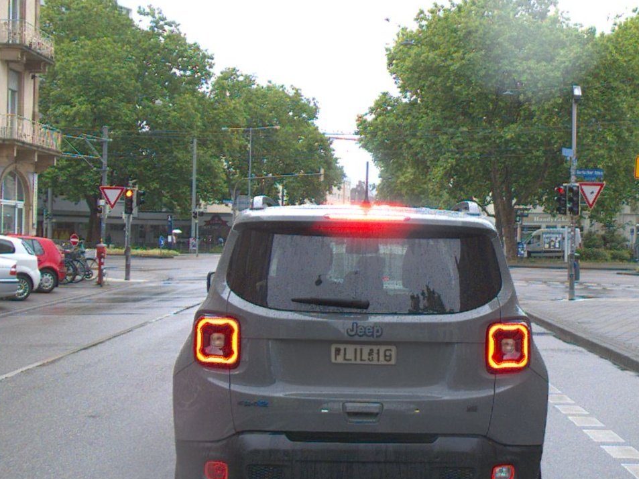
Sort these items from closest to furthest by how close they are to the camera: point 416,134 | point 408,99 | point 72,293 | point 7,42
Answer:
1. point 72,293
2. point 7,42
3. point 416,134
4. point 408,99

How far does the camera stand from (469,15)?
74.8 meters

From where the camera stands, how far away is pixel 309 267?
4826 millimetres

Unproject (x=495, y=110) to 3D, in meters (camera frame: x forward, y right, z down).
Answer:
(78.11, 12.86, -8.99)

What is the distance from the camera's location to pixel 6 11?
43.3 m

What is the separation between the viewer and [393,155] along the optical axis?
78729 mm

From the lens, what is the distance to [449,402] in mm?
4687

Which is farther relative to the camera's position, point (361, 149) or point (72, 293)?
point (361, 149)

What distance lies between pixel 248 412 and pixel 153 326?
14.8 metres

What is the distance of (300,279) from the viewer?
15.6 ft

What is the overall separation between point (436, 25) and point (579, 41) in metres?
9.68

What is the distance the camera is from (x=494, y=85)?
70644 millimetres

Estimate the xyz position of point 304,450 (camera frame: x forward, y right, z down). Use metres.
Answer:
(4.66, -0.06, 0.86)

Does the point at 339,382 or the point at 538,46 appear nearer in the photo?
the point at 339,382

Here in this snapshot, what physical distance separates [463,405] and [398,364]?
1.16ft

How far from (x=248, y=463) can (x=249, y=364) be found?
42cm

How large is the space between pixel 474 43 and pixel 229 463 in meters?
68.9

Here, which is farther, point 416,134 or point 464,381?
point 416,134

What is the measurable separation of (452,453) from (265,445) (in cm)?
81

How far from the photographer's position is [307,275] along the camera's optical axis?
15.5 feet

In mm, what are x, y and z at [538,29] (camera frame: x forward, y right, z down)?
(72040, 14749, -13551)

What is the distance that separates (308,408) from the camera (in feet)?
15.4

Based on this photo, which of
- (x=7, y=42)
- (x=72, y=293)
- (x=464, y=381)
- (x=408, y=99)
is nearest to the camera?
(x=464, y=381)
